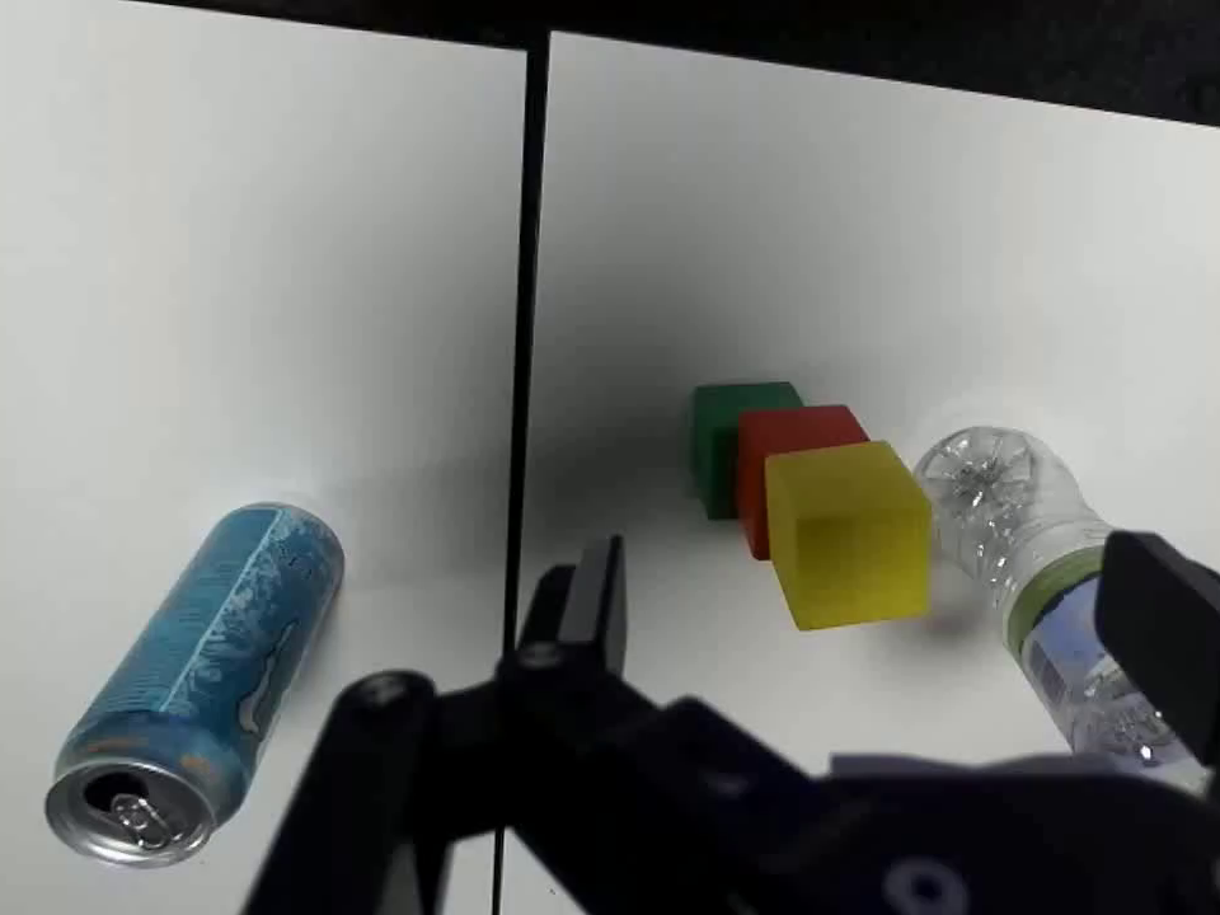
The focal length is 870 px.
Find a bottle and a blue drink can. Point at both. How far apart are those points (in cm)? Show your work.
Bottle: at (1022, 535), depth ~ 39.1 cm
Blue drink can: at (164, 745), depth ~ 30.2 cm
Difference in the image plane ~ 33.8 cm
Depth difference = 39.1 - 30.2 = 8.9 cm
Distance = sqrt(difference in the image plane**2 + depth difference**2) = sqrt(33.8**2 + 8.9**2) = 35.0 cm
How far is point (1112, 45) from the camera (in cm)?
110.4
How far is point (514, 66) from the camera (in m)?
0.358
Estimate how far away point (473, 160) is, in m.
0.373
